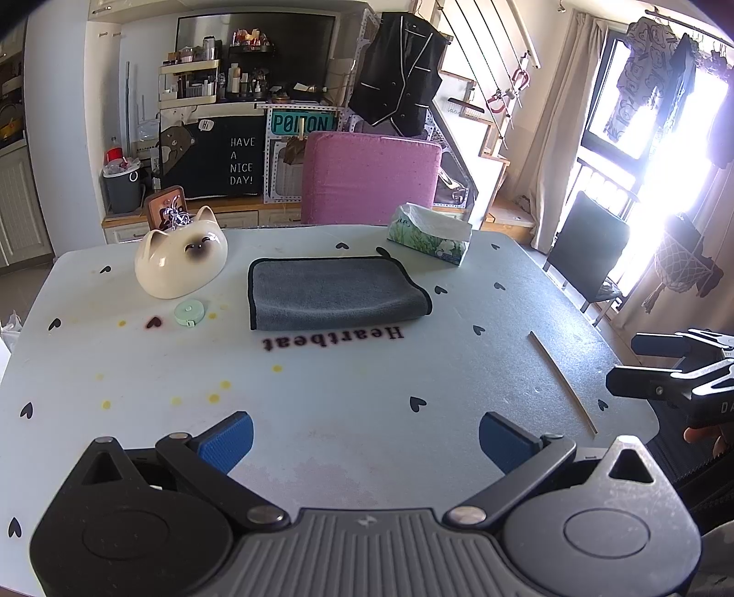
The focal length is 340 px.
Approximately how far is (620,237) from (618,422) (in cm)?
120.8

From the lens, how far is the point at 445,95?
158.0 cm

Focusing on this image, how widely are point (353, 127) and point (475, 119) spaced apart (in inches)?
30.93

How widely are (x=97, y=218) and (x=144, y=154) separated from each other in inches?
20.35

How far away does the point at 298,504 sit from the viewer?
337 millimetres

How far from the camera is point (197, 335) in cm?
47.5

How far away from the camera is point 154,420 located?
0.36 metres

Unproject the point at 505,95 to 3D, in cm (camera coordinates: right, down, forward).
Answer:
(88.4, -150.1, 163.4)

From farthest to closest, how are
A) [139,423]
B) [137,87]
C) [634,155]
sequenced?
[634,155], [137,87], [139,423]

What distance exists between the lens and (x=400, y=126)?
5.346 ft

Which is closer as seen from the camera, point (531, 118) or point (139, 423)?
point (139, 423)

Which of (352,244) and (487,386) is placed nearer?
(487,386)

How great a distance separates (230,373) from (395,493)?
266mm

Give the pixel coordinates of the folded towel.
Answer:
(333, 293)

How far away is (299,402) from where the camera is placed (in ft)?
1.42

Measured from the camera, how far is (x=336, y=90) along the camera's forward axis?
5.150 ft

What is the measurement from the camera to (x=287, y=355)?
0.48 m

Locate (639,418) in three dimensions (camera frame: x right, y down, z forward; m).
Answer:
(0.546, 0.167, 0.504)
